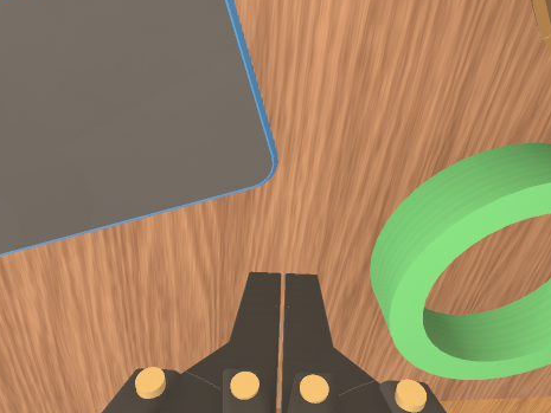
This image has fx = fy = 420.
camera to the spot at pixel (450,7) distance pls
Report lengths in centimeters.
11.7
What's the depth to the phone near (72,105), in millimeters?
114
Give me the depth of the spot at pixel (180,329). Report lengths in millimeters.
184
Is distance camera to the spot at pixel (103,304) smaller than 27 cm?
yes
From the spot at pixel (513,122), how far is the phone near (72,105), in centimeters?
13.9
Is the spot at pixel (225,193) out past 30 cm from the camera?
no
